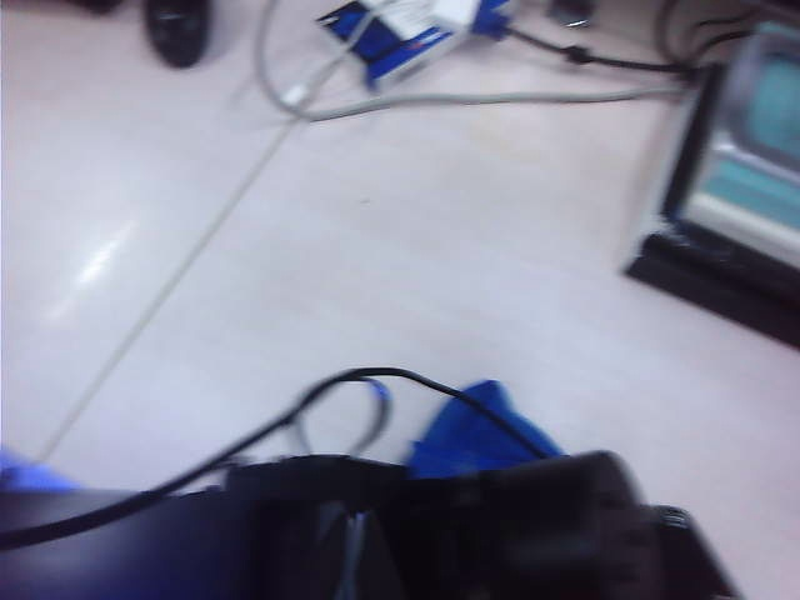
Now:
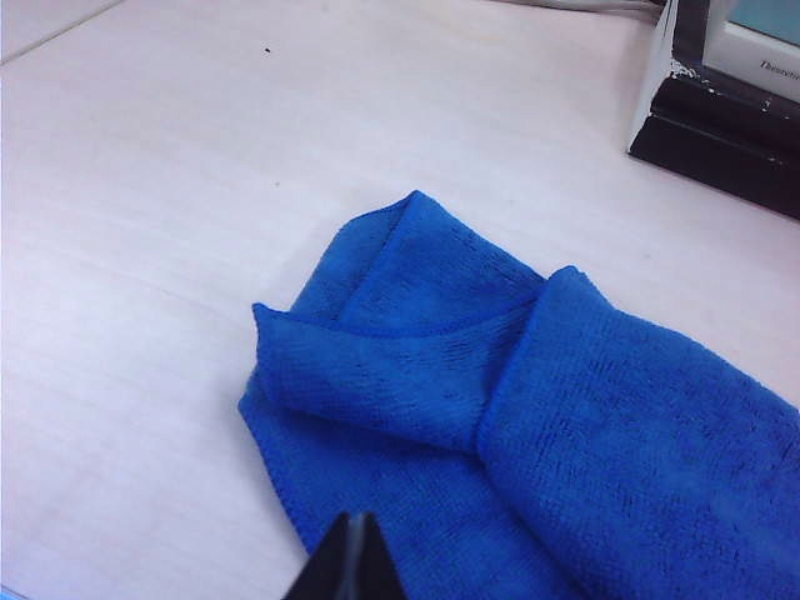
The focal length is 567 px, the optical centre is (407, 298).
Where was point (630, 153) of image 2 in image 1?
[625, 273]
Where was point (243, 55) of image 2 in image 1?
[350, 209]
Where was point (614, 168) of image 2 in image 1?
[610, 288]
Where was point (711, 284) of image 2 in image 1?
[659, 391]
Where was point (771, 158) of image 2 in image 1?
[725, 290]
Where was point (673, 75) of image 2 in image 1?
[655, 233]
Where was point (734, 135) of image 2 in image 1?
[699, 272]
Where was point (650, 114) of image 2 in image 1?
[637, 255]
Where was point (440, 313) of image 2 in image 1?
[475, 434]
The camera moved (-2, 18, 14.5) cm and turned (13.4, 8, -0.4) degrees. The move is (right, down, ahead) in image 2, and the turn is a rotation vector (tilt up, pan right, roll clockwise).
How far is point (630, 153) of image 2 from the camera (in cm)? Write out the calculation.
Match in image 1: (625, 273)
Lens distortion: small
With the camera's turn undone = (625, 273) rotated by (-13.4, -8, 0.4) degrees = (541, 407)
Disparity in y = 407 - 153 = 254 px
Pixels from centre = 407 - 298 = 109 px
Depth = (focal length * move down - pixels from centre * move ahead) / disparity = (567 * 18 - 109 * 14.5) / 254 = (10206 - 1580.5) / 254 = 8625.5 / 254 = 34.0 cm
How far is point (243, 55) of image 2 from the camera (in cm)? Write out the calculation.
Match in image 1: (350, 209)
Lens distortion: small
With the camera's turn undone = (350, 209) rotated by (-13.4, -8, 0.4) degrees = (269, 341)
Disparity in y = 341 - 55 = 286 px
Pixels from centre = 341 - 298 = 43 px
Depth = (focal length * move down - pixels from centre * move ahead) / disparity = (567 * 18 - 43 * 14.5) / 286 = (10206 - 623.5) / 286 = 9582.5 / 286 = 33.5 cm
